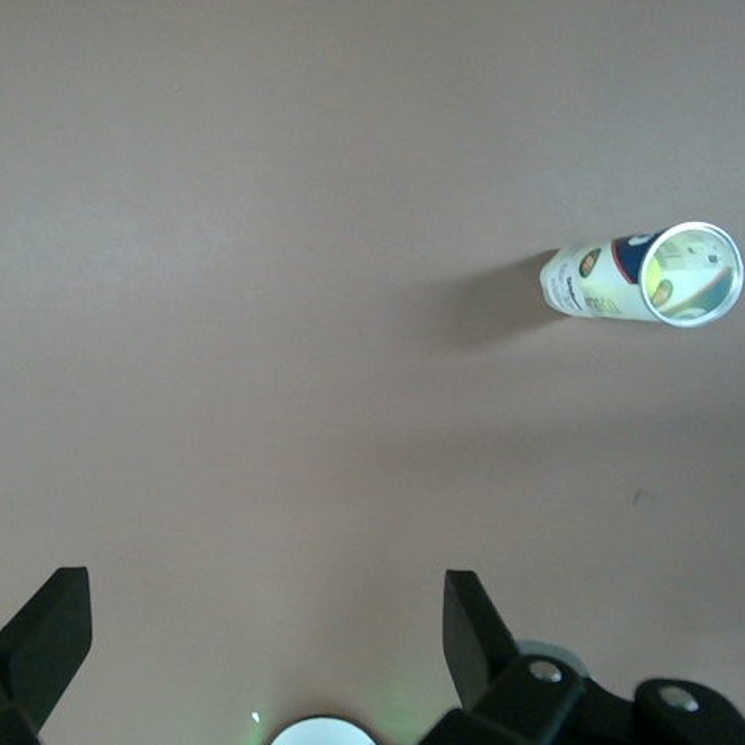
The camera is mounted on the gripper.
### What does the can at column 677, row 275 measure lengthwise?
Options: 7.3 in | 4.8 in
7.3 in

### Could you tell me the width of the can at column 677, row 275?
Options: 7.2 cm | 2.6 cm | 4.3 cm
7.2 cm

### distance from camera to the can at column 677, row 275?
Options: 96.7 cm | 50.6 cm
50.6 cm

